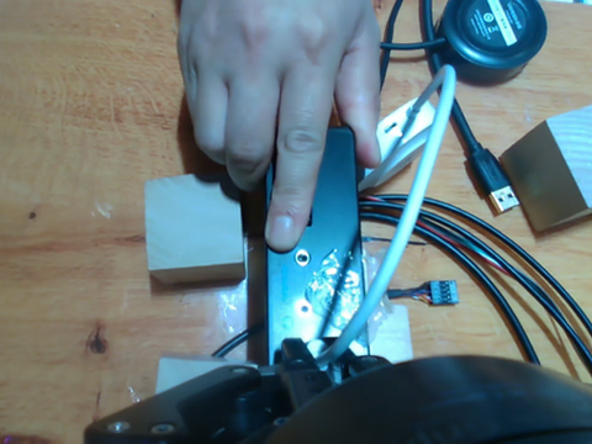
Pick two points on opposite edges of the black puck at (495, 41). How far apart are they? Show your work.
Actual size ≈ 5.5 cm
Endpoints: (448, 41), (543, 41)
Apparent size = 543 - 448 = 95 px
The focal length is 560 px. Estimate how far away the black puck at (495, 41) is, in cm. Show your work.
Distance = focal length * actual size / apparent size = 560 * 5.5 / 95 = 32.4 cm
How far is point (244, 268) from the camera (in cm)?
29.0
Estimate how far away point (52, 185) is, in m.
0.340
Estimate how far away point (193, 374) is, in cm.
25.3
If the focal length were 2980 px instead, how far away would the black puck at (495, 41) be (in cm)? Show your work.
Distance = focal length * actual size / apparent size = 2980 * 5.5 / 95 = 172.5 cm
